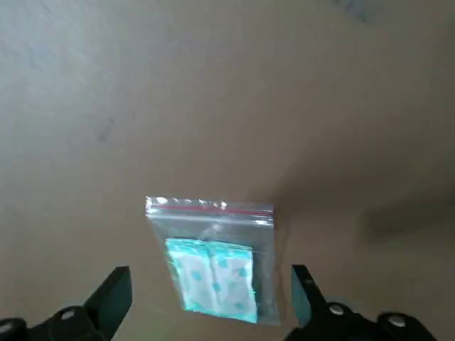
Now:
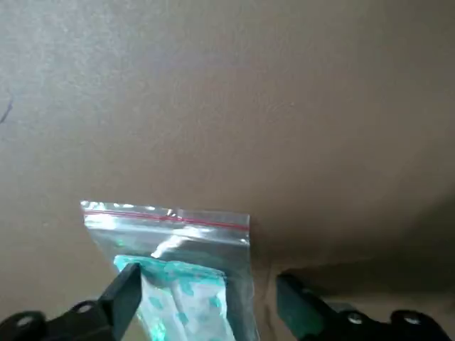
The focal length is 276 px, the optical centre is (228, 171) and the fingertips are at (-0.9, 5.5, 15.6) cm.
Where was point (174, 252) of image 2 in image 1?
[214, 235]
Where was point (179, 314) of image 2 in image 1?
[214, 283]
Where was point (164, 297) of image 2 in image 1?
[203, 270]
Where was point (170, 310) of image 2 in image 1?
[207, 281]
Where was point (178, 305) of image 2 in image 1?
[214, 276]
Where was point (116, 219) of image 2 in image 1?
[170, 211]
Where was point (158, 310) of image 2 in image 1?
[197, 281]
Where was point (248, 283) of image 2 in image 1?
[270, 255]
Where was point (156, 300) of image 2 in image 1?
[197, 273]
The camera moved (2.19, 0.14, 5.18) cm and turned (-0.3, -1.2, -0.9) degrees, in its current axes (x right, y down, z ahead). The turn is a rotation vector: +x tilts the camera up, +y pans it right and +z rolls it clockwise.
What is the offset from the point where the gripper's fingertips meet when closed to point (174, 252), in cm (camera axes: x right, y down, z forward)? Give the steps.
Same point in image 1: (214, 235)
Lens distortion: small
With the camera's turn undone = (214, 235) rotated by (0.3, 1.2, 0.9) degrees = (219, 233)
Parallax in x = 219 - 174 = 45 px
Pixels from centre = 219 - 228 = -9 px
Depth = (focal length * move right - pixels from centre * move ahead) / parallax = (276 * 2.19 - (-9) * 5.18) / 45 = (604.44 - (-46.62)) / 45 = 651.06 / 45 = 14.5 cm
Right of the camera = (x - centre x) * depth / focal length = (174 - 228) * 14.5 / 276 = -2.8 cm
Down from the camera = (y - centre y) * depth / focal length = (252 - 171) * 14.5 / 276 = 4.3 cm
Offset = (right, down, depth) - fingertips = (-2.8, 4.3, 14.5) - (-0.9, 5.5, 15.6) = (-1.9, -1.2, -1.1) cm
Between the fingers? maybe
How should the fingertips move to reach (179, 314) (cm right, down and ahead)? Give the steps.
Same point in image 1: (214, 283)
Lens distortion: small
With the camera's turn undone = (214, 283) rotated by (0.3, 1.2, 0.9) degrees = (218, 281)
Parallax in x = 218 - 179 = 39 px
Pixels from centre = 218 - 228 = -10 px
Depth = (focal length * move right - pixels from centre * move ahead) / parallax = (276 * 2.19 - (-10) * 5.18) / 39 = (604.44 - (-51.8)) / 39 = 656.24 / 39 = 16.8 cm
Right of the camera = (x - centre x) * depth / focal length = (179 - 228) * 16.8 / 276 = -3.0 cm
Down from the camera = (y - centre y) * depth / focal length = (314 - 171) * 16.8 / 276 = 8.7 cm
Offset = (right, down, depth) - fingertips = (-3.0, 8.7, 16.8) - (-0.9, 5.5, 15.6) = (-2.1, 3.2, 1.2) cm
Between the fingers? no
